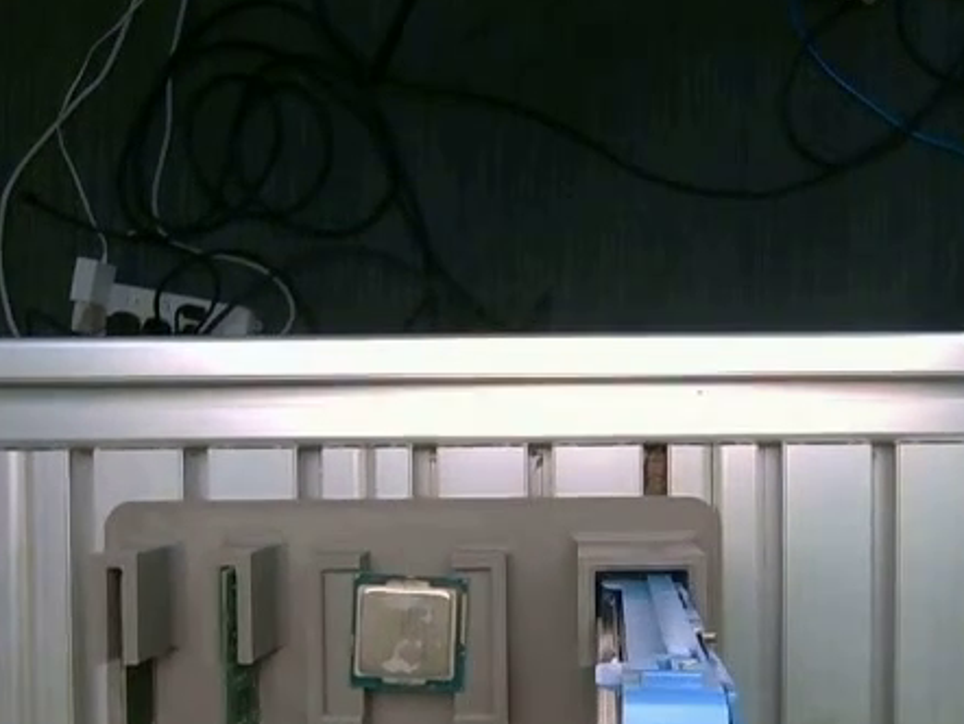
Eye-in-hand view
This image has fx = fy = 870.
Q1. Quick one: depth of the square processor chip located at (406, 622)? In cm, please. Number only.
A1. 27.8

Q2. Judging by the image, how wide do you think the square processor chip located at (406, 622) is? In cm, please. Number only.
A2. 3.5

